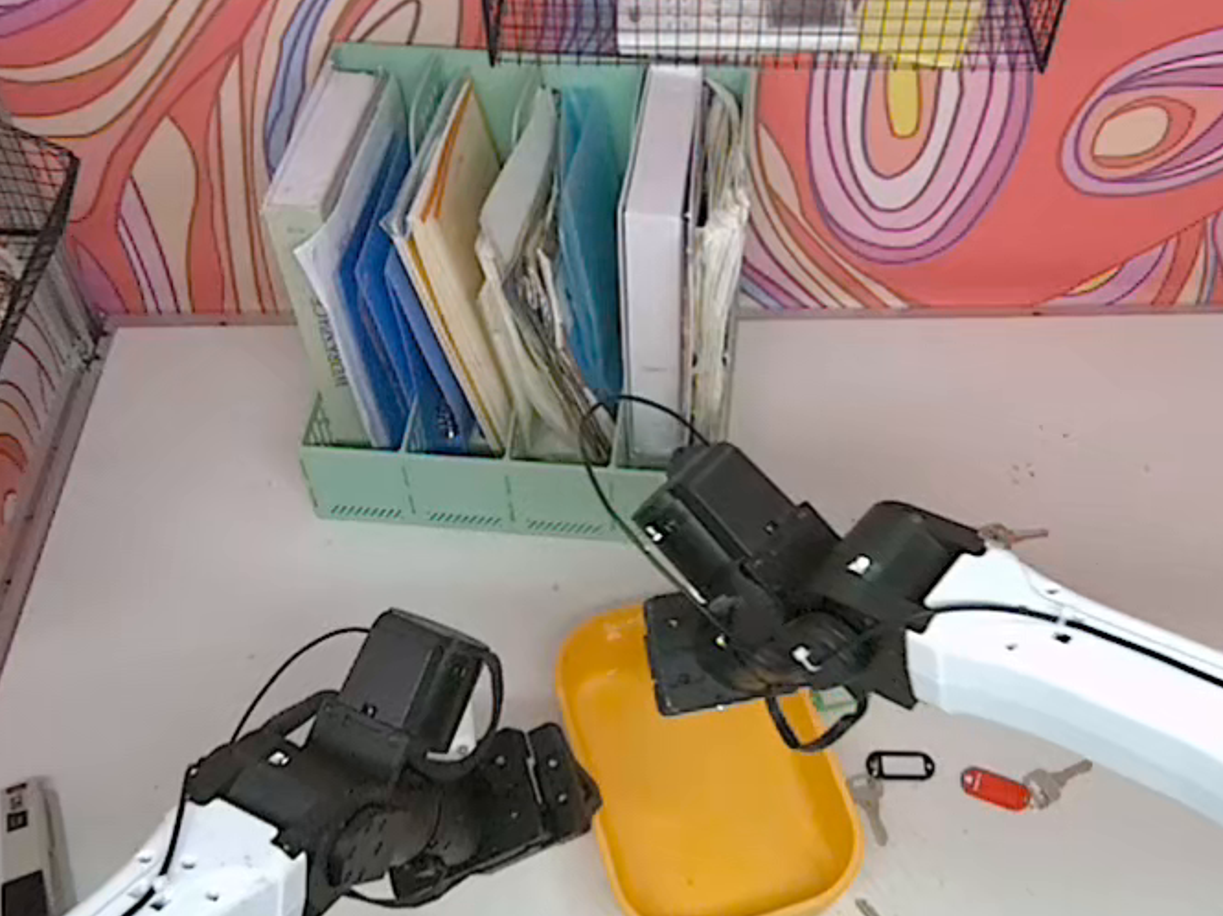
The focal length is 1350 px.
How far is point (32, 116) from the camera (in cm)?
109.5
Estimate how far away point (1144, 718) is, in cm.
51.6
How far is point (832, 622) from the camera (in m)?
0.590
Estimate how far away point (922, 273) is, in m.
1.236
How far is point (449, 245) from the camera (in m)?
0.953
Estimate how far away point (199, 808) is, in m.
0.572
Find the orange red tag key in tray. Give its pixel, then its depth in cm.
(1012, 797), 92.9 cm
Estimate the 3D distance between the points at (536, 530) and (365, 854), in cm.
47.8
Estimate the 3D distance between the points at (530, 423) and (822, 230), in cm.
33.3
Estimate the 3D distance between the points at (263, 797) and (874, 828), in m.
0.471
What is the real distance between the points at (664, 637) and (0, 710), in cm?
55.3
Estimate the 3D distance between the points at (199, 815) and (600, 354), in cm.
55.3
